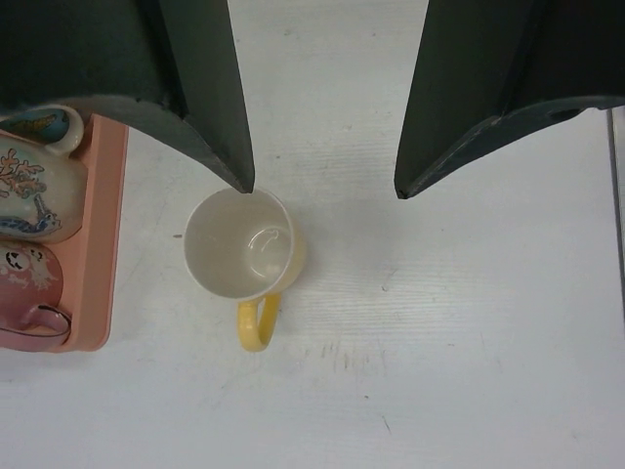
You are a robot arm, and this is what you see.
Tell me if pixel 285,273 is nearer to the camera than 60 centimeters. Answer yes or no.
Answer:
Yes
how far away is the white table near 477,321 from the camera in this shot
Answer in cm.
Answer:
It's roughly 32.6 centimeters from the lens.
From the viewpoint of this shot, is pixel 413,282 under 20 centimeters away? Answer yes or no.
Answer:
No
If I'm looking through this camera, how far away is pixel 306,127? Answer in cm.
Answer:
Roughly 37.1 centimeters.
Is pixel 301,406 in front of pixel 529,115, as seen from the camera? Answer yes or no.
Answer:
No
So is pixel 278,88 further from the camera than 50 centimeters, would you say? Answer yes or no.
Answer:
No
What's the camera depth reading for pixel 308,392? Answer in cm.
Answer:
I'd say 34.0 centimeters.
